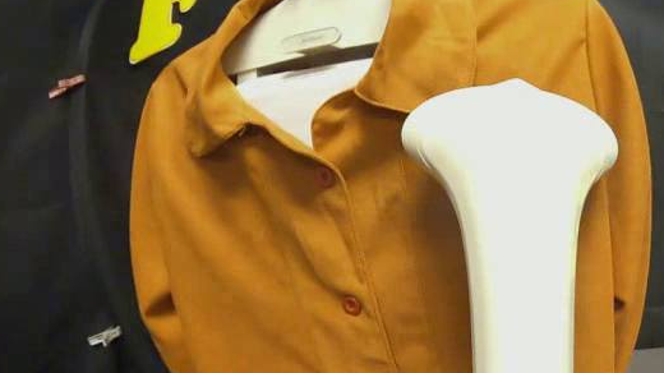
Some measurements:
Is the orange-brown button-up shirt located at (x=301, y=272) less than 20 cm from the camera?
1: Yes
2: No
2
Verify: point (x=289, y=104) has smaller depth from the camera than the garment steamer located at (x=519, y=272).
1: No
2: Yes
1
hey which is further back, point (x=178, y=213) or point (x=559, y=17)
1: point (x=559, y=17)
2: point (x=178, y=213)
2
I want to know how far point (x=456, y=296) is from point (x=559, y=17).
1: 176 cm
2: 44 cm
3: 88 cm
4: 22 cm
4
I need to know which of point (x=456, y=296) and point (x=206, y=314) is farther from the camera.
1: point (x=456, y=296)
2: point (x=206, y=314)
2
